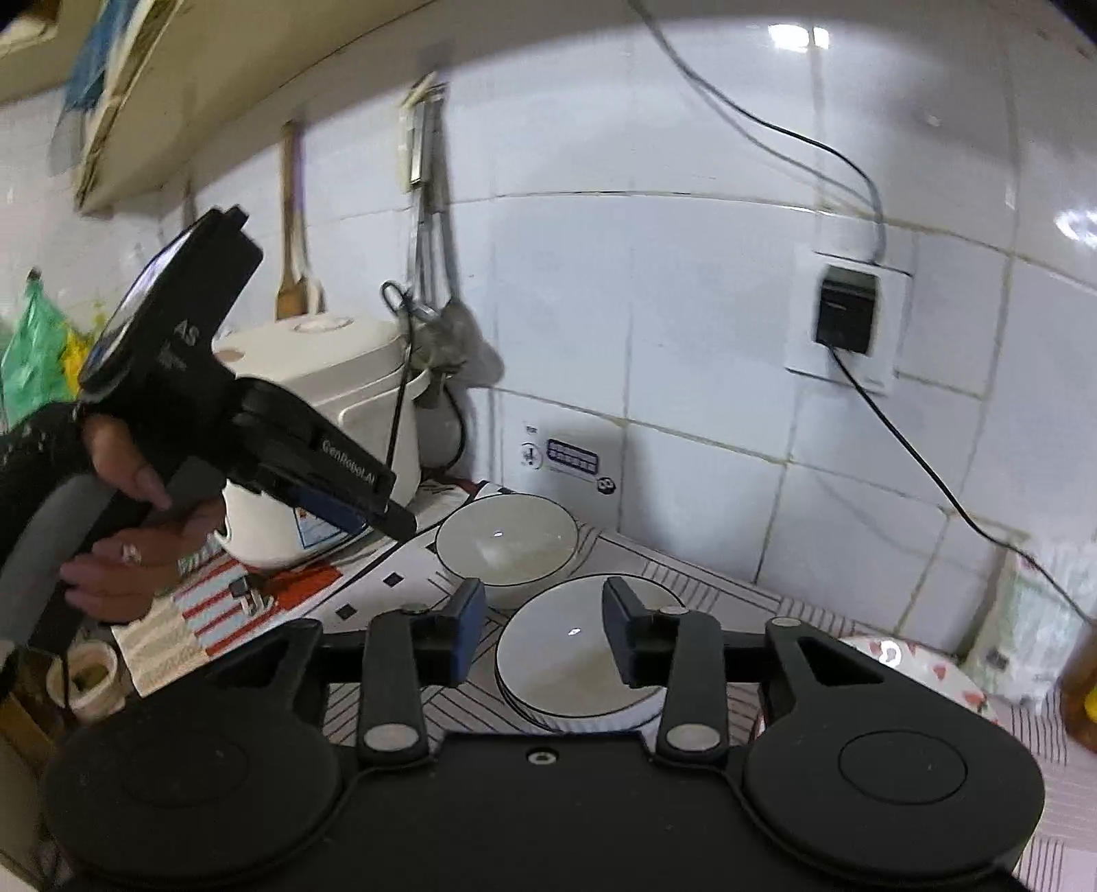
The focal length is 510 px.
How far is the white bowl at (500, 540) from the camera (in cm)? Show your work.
Actual size ≈ 12.0 cm
Opposite edges: (436, 540), (577, 540)
Apparent size = 577 - 436 = 141 px
Distance = focal length * actual size / apparent size = 510 * 12.0 / 141 = 43.4 cm
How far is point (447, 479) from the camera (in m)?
0.62
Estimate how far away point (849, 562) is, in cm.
37.5
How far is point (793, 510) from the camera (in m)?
0.39
